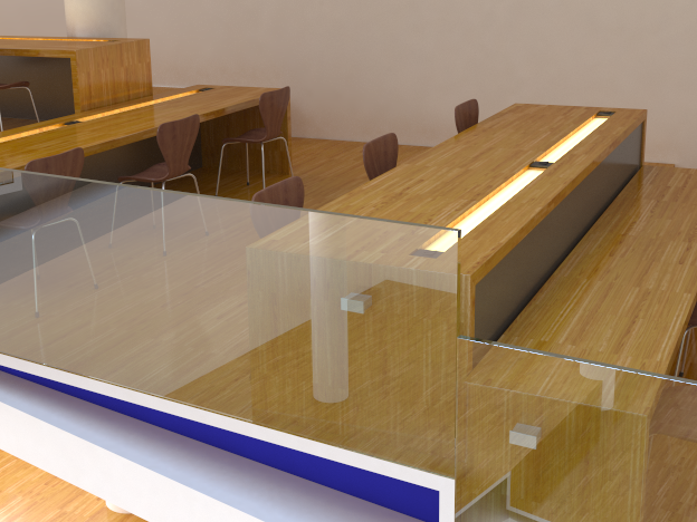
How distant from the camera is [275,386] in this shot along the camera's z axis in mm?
3271

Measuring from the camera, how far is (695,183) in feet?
17.4

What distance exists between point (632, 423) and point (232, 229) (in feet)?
4.36

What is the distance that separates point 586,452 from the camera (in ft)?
9.12

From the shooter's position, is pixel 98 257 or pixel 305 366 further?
pixel 98 257

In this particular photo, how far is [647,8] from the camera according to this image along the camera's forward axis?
22.5 ft

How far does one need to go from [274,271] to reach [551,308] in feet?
3.42

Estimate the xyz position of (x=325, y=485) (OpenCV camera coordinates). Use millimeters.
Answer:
(-84, 805, 3613)

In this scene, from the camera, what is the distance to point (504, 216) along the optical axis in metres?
3.54

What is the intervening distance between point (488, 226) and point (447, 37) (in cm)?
438

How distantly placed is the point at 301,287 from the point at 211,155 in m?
4.23

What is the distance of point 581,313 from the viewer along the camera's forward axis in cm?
350

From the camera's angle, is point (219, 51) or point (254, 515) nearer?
point (254, 515)

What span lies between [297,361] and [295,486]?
62cm

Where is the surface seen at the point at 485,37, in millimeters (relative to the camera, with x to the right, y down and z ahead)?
(1021, -1674, 7381)

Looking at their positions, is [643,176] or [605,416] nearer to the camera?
[605,416]

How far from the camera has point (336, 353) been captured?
3110 millimetres

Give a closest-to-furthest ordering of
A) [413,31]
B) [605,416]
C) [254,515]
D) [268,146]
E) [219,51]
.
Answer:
[605,416] → [254,515] → [268,146] → [413,31] → [219,51]

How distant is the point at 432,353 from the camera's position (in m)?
2.94

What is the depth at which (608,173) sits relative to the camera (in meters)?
4.85

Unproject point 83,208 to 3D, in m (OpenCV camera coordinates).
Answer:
(-0.95, -0.19, 3.49)

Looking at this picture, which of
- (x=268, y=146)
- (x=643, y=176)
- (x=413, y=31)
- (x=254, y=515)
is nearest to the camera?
(x=254, y=515)

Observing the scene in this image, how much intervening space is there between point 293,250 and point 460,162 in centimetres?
155
